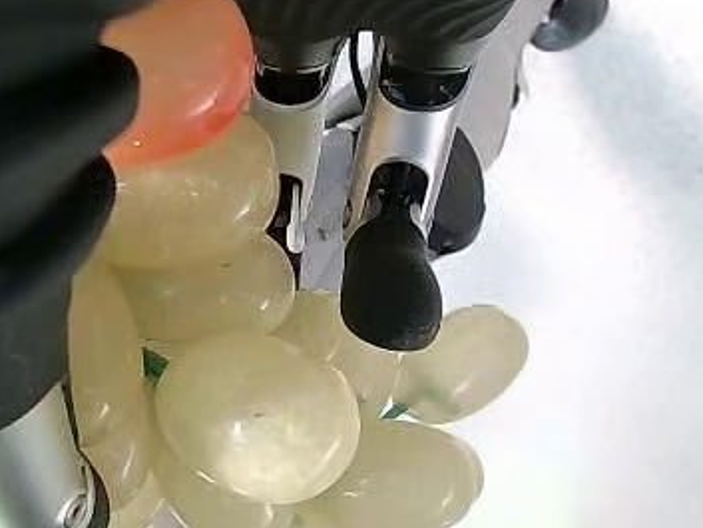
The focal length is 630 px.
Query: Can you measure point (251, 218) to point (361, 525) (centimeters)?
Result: 6.5cm
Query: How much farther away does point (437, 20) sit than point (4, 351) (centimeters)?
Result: 5.5cm
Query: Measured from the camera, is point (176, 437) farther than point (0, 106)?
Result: yes
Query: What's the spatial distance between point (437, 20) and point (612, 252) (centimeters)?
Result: 76.6cm
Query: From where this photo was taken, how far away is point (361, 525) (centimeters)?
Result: 12.5cm
